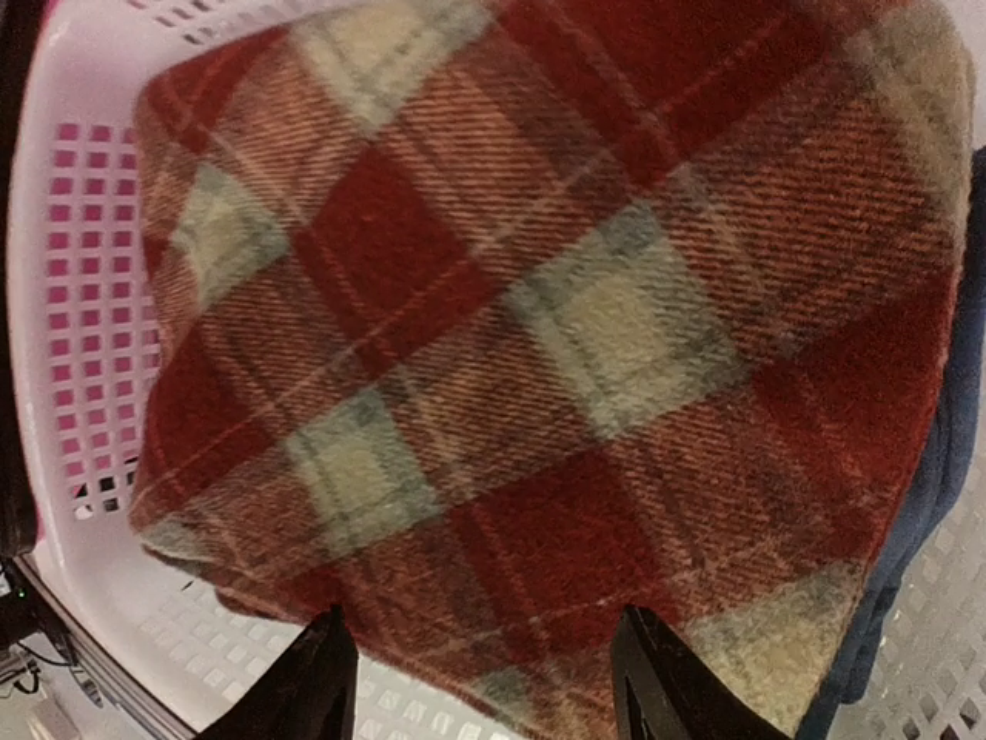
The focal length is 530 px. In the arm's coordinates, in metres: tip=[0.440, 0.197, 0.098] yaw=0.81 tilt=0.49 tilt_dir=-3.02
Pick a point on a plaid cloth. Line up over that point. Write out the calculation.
Plaid cloth: pixel (556, 299)
Where the gripper would land: (543, 548)
Offset right in the picture ~ 0.004 m
Offset up in the picture ~ 0.063 m
Picture right, in the arm's axes = (cos(yaw), sin(yaw)) = (cos(0.81), sin(0.81)) = (0.689, 0.724)
Picture up, in the arm's axes = (-sin(yaw), cos(yaw)) = (-0.724, 0.689)
Move = offset right * picture right + offset up * picture up = 0.004 * (0.689, 0.724) + 0.063 * (-0.724, 0.689) = (-0.043, 0.046) m
Goal = tip + move = (0.440, 0.197) + (-0.043, 0.046) = (0.397, 0.243) m
Length of the move = sqrt((-0.043)**2 + 0.046**2) = 0.063 m
Already lined up (within 0.02 m)? 0.063 >= 0.02, so no
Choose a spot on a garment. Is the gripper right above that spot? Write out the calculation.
Garment: pixel (935, 466)
Where the gripper would land: (543, 548)
Offset right in the picture ~ 0.103 m
Offset up in the picture ~ 0.025 m
Picture right, in the arm's axes = (cos(yaw), sin(yaw)) = (cos(0.81), sin(0.81)) = (0.689, 0.724)
Picture up, in the arm's axes = (-sin(yaw), cos(yaw)) = (-0.724, 0.689)
Move = offset right * picture right + offset up * picture up = 0.103 * (0.689, 0.724) + 0.025 * (-0.724, 0.689) = (0.053, 0.092) m
Goal = tip + move = (0.440, 0.197) + (0.053, 0.092) = (0.493, 0.289) m
Length of the move = sqrt(0.053**2 + 0.092**2) = 0.106 m
Lined up (within 0.02 m)? 0.106 >= 0.02, so no
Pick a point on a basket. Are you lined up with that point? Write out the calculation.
Basket: pixel (83, 330)
Where the gripper would land: (543, 548)
Offset right in the picture ~ -0.176 m
Offset up in the picture ~ 0.057 m
Picture right, in the arm's axes = (cos(yaw), sin(yaw)) = (cos(0.81), sin(0.81)) = (0.689, 0.724)
Picture up, in the arm's axes = (-sin(yaw), cos(yaw)) = (-0.724, 0.689)
Move = offset right * picture right + offset up * picture up = -0.176 * (0.689, 0.724) + 0.057 * (-0.724, 0.689) = (-0.163, -0.088) m
Goal = tip + move = (0.440, 0.197) + (-0.163, -0.088) = (0.277, 0.109) m
Length of the move = sqrt((-0.163)**2 + (-0.088)**2) = 0.185 m
Lined up (within 0.02 m)? 0.185 >= 0.02, so no
